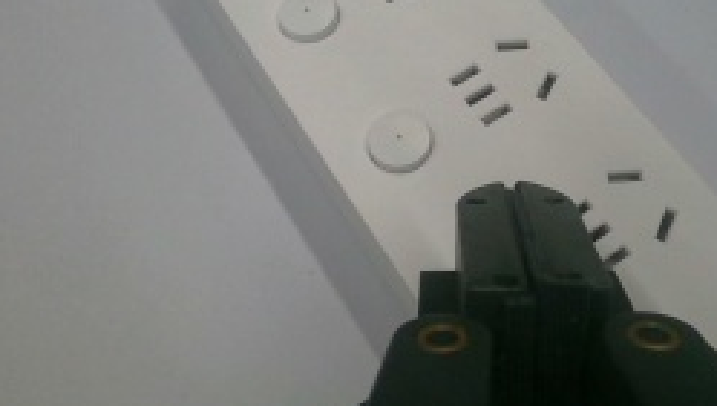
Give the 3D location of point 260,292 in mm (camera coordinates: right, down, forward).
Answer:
(-24, 23, 166)

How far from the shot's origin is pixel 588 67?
5.59 inches

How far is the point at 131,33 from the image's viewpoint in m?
0.20

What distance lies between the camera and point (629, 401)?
0.199 feet

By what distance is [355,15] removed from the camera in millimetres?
156

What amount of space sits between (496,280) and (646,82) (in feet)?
0.41

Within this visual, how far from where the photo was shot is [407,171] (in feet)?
0.45

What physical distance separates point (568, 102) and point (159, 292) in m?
0.11

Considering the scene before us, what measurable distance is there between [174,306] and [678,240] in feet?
0.40

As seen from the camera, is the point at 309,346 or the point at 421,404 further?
the point at 309,346

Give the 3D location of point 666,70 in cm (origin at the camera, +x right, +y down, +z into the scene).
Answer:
(9.1, -3.9, 17.5)

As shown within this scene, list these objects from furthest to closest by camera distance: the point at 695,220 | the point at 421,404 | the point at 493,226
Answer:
the point at 695,220
the point at 493,226
the point at 421,404

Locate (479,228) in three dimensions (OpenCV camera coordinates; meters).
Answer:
(0.018, 0.004, 0.090)

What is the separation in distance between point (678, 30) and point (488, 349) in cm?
15.5

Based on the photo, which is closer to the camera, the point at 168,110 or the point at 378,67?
the point at 378,67

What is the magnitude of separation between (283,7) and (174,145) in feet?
0.18

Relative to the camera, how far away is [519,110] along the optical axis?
0.14 metres

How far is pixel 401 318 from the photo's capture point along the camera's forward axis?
0.16 meters

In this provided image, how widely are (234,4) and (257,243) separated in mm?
61

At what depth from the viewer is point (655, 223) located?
126mm

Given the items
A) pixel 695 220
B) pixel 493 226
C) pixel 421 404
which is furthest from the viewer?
pixel 695 220

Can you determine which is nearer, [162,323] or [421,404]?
[421,404]

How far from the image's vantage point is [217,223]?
17.4cm
